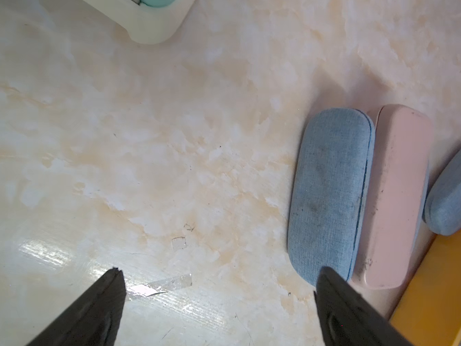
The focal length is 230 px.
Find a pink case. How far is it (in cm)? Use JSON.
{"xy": [405, 134], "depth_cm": 20.5}
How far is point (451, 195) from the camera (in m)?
0.299
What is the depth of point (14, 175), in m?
0.157
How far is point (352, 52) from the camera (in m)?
0.256
